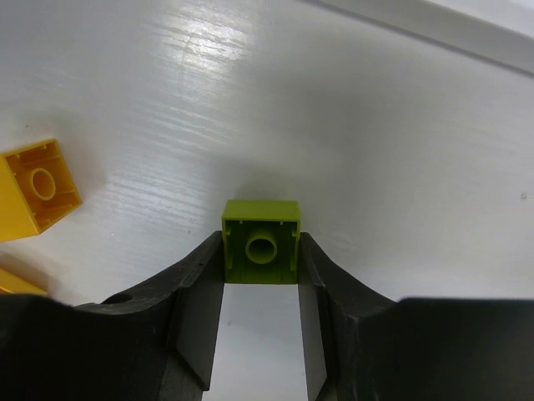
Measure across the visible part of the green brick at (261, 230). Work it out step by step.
Real size ~ 3.5 cm
Opposite edges: (261, 200), (261, 283)
Size in pixels = 283 - 200 = 83 px
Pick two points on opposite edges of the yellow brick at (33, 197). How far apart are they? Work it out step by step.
Real size ~ 3.1 cm
Opposite edges: (19, 149), (43, 230)
Size in pixels = sqrt((43 - 19)**2 + (230 - 149)**2) = 84 px
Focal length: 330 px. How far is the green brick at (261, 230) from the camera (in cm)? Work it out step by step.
Distance = focal length * real size / size in pixels = 330 * 3.5 / 83 = 13.9 cm
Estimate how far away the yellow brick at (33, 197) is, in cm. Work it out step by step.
Distance = focal length * real size / size in pixels = 330 * 3.1 / 84 = 12.2 cm
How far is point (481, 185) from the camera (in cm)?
15.3
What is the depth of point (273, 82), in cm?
13.4
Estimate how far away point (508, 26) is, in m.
0.126
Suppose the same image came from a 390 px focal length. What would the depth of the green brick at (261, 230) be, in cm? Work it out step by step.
Distance = focal length * real size / size in pixels = 390 * 3.5 / 83 = 16.4 cm
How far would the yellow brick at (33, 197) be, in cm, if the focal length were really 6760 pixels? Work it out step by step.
Distance = focal length * real size / size in pixels = 6760 * 3.1 / 84 = 249.5 cm
